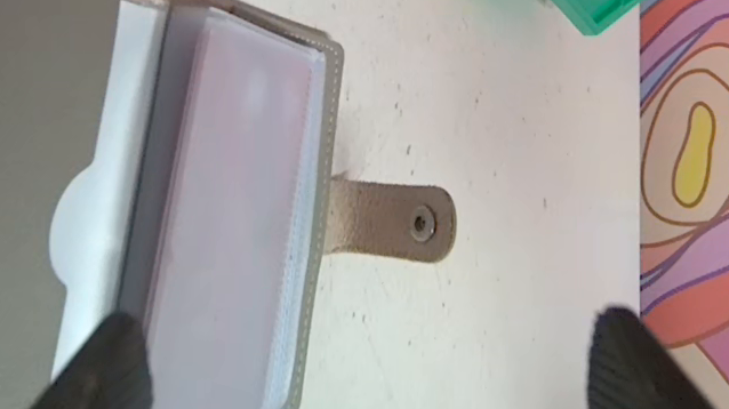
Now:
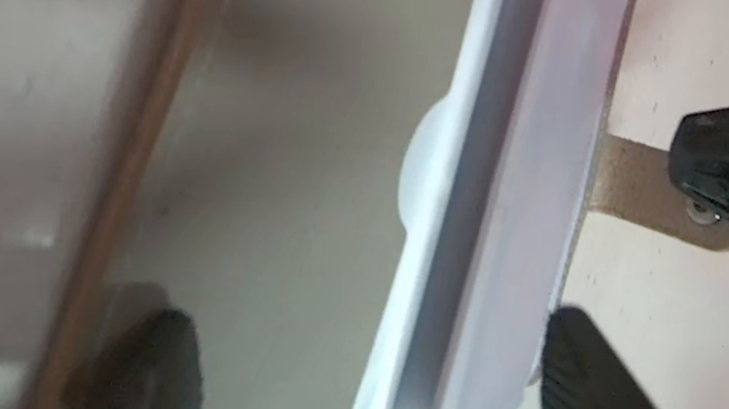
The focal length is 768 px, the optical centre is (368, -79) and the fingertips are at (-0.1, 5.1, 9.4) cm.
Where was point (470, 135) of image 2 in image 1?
[137, 196]
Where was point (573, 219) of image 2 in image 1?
[295, 259]
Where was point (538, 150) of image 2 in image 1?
[214, 197]
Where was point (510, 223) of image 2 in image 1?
[190, 264]
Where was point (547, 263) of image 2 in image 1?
[259, 299]
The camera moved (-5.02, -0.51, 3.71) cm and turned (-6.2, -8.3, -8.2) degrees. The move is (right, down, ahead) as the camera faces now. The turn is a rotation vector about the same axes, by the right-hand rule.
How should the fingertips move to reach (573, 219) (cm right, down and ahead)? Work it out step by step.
In image 1: (295, 259)
Lens distortion: small
Corrected for the turn = (295, 259) rotated by (6.2, 8.3, 8.2) degrees = (367, 157)
Parallax in x = 367 − 573 = -206 px
Pixels from centre = 367 − 368 = -1 px
Depth = (focal length × move right − pixels from centre × move ahead) ÷ parallax = (768 × (-5.02) − (-1) × 3.71) ÷ (-206) = (-3855.36 − (-3.71)) ÷ (-206) = -3851.65 ÷ (-206) = 18.7 cm
Right of the camera ≈ 5.0 cm
Down from the camera ≈ 6.8 cm
Offset = (right, down, depth) − fingertips = (5.0, 6.8, 18.7) − (-0.1, 5.1, 9.4) = (5.1, 1.7, 9.3) cm
Between the fingers? no
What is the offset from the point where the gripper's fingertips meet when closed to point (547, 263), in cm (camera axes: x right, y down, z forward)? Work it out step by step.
In image 1: (259, 299)
Lens distortion: small
Corrected for the turn = (259, 299) rotated by (6.2, 8.3, 8.2) degrees = (329, 186)
Parallax in x = 329 − 547 = -218 px
Pixels from centre = 329 − 368 = -39 px
Depth = (focal length × move right − pixels from centre × move ahead) ÷ parallax = (768 × (-5.02) − (-39) × 3.71) ÷ (-218) = (-3855.36 − (-144.69)) ÷ (-218) = -3710.67 ÷ (-218) = 17.0 cm
Right of the camera ≈ 4.0 cm
Down from the camera ≈ 7.1 cm
Offset = (right, down, depth) − fingertips = (4.0, 7.1, 17.0) − (-0.1, 5.1, 9.4) = (4.1, 2.0, 7.6) cm
Between the fingers? no
